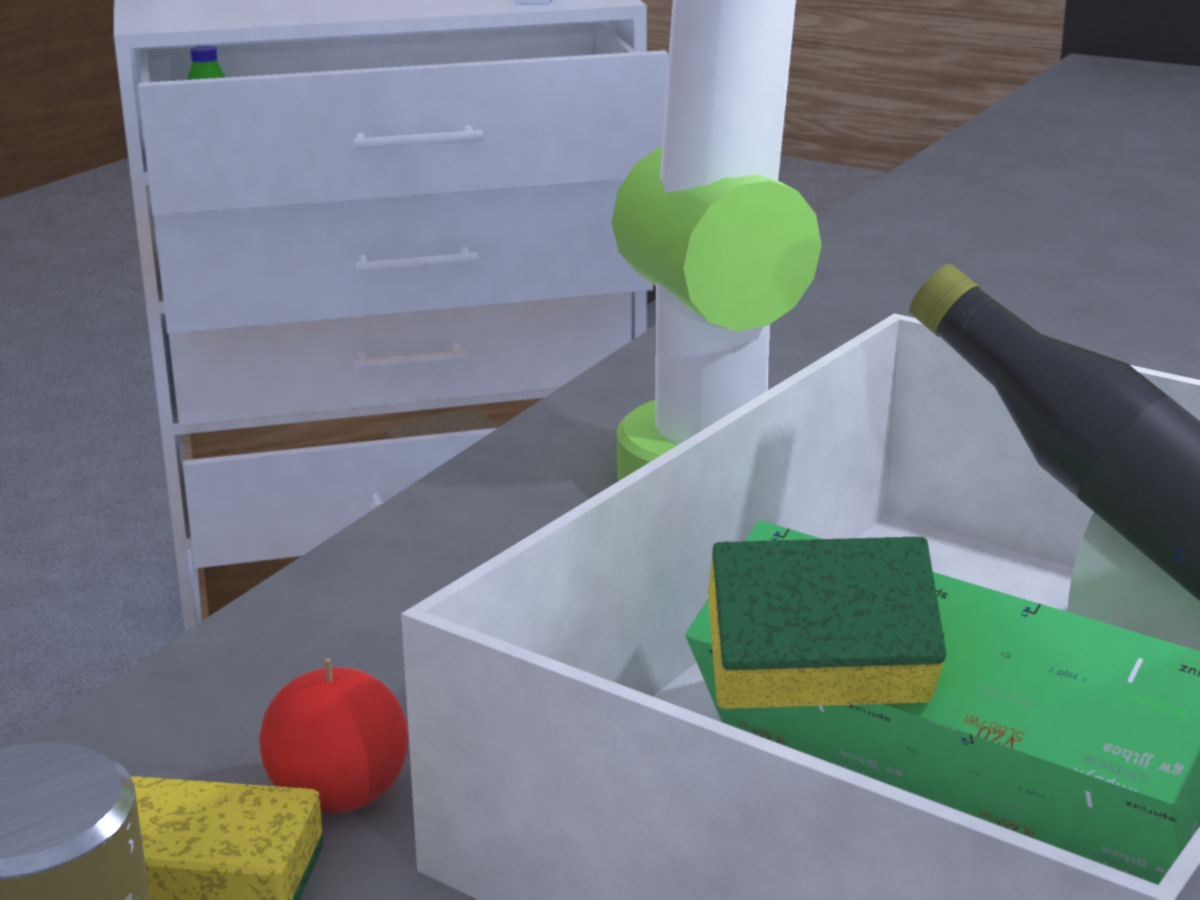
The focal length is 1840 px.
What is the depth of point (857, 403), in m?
0.967
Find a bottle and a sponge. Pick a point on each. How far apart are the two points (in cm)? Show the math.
Bottle: at (1084, 421), depth ≈ 79.7 cm
Sponge: at (824, 622), depth ≈ 71.0 cm
Offset in the image plane ≈ 14.7 cm
Depth offset = 79.7 - 71.0 = 8.7 cm
Straight-line distance = √(offset in the image plane² + depth offset²) = √(14.7² + 8.7²) = 17.1 cm
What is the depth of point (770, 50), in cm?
95.6
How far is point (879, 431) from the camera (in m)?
0.998
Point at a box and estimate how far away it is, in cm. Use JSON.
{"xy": [1022, 727], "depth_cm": 71.3}
